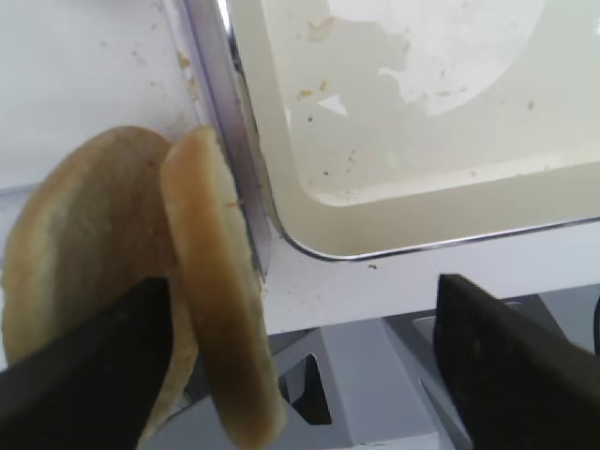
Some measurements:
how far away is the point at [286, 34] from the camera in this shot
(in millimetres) 156 mm.
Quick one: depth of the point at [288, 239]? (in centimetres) 17.1 cm.
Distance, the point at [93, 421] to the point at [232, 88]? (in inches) 4.7 in.
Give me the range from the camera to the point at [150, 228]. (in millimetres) 141 mm.
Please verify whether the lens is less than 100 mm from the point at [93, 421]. Yep.
